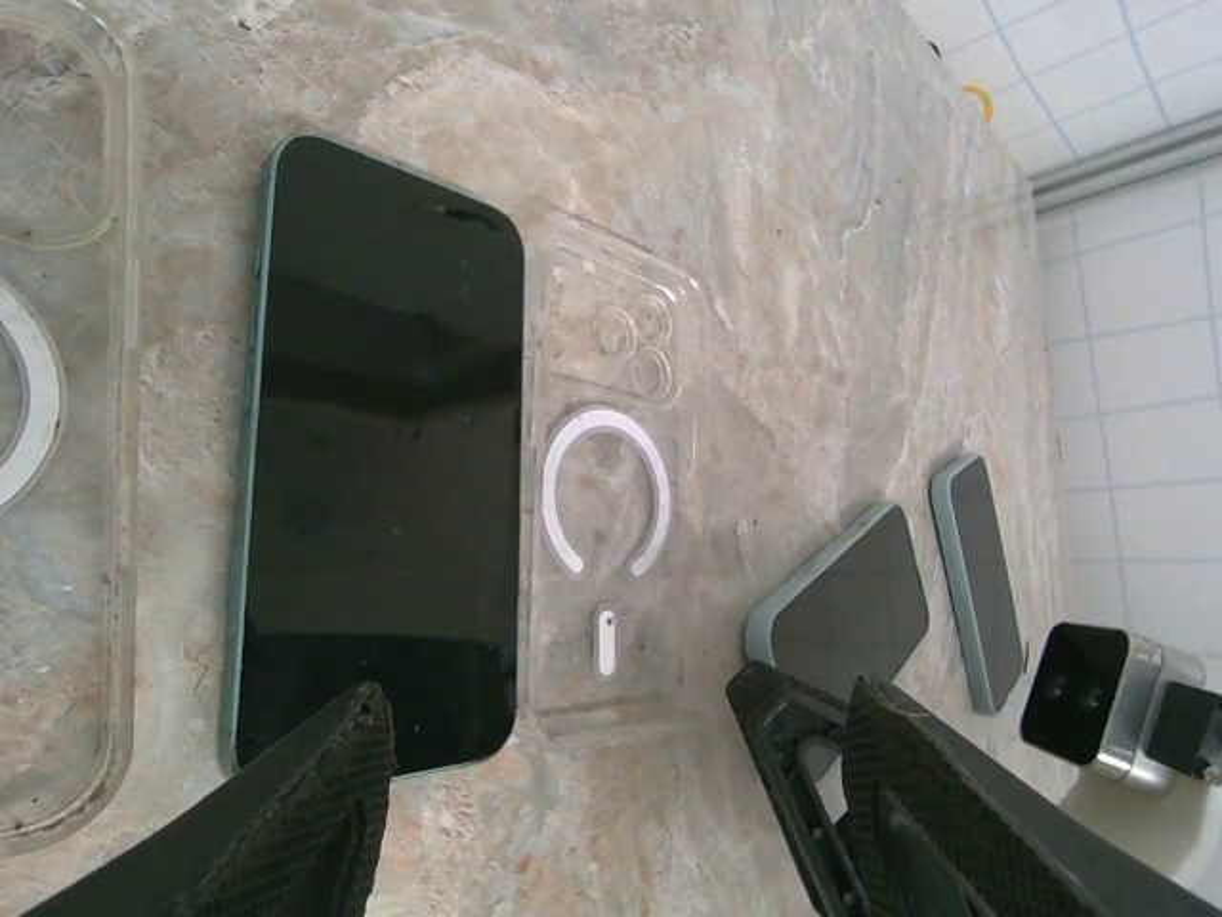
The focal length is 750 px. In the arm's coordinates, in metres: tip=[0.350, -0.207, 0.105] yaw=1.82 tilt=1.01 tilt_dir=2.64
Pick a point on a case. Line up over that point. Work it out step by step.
Case: pixel (69, 96)
Going straight down, the gripper lands at: (299, 676)
Gap right in the image ≈ -0.052 m
Gap up in the image ≈ 0.113 m
Image right, in the arm's axes = (cos(yaw), sin(yaw)) = (cos(1.82), sin(1.82)) = (-0.247, 0.969)
Image up, in the arm's axes = (-sin(yaw), cos(yaw)) = (-0.969, -0.247)
Move = gap right × image right + gap up × image up = -0.052 × (-0.247, 0.969) + 0.113 × (-0.969, -0.247) = (-0.097, -0.078) m
Target = tip + move = (0.350, -0.207) + (-0.097, -0.078) = (0.253, -0.285) m
Length of the move = √((-0.097)² + (-0.078)²) = 0.124 m
Lined up to begin with (within 0.02 m)? 0.124 ≥ 0.02, so no
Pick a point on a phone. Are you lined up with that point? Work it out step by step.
Phone: pixel (379, 476)
Going straight down, the gripper lands at: (299, 676)
Gap right in the image ≈ 0.014 m
Gap up in the image ≈ 0.045 m
Image right, in the arm's axes = (cos(yaw), sin(yaw)) = (cos(1.82), sin(1.82)) = (-0.247, 0.969)
Image up, in the arm's axes = (-sin(yaw), cos(yaw)) = (-0.969, -0.247)
Move = gap right × image right + gap up × image up = 0.014 × (-0.247, 0.969) + 0.045 × (-0.969, -0.247) = (-0.047, 0.002) m
Target = tip + move = (0.350, -0.207) + (-0.047, 0.002) = (0.303, -0.205) m
Length of the move = √((-0.047)² + 0.002²) = 0.047 m
Lined up (within 0.02 m)? 0.047 ≥ 0.02, so no
